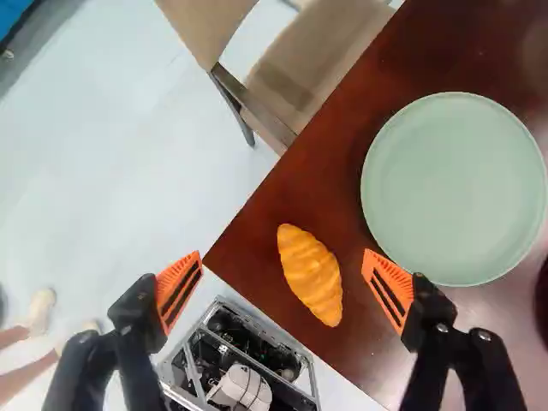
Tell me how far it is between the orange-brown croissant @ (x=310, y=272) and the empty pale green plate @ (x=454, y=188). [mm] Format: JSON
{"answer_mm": 230}
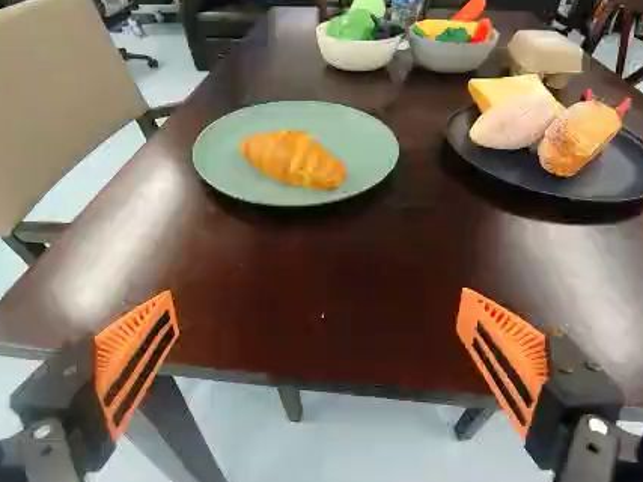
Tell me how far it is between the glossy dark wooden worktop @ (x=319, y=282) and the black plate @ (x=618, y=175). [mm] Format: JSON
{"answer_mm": 392}
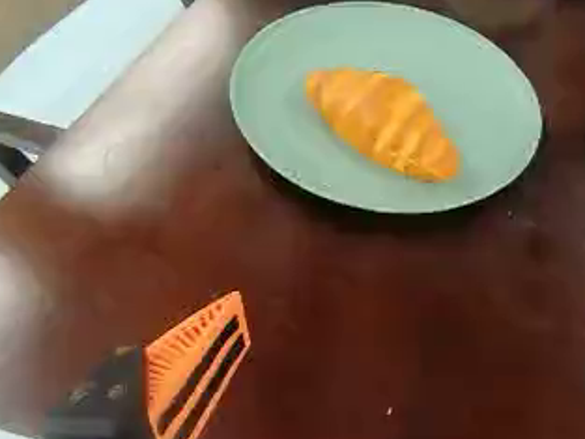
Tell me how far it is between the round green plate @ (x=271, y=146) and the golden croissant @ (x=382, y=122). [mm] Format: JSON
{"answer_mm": 83}
